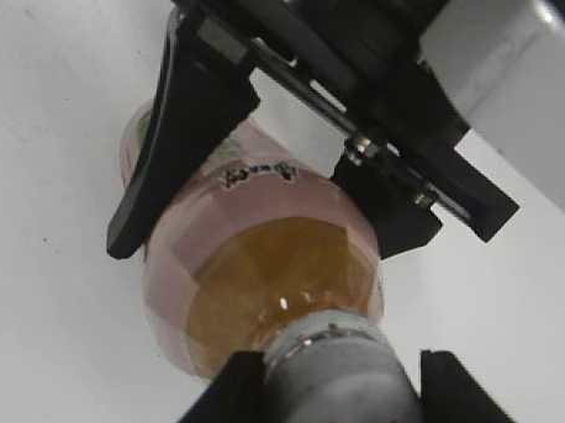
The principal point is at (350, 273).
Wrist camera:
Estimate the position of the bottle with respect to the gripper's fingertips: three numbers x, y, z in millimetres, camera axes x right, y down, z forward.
(-19, -30, 15)
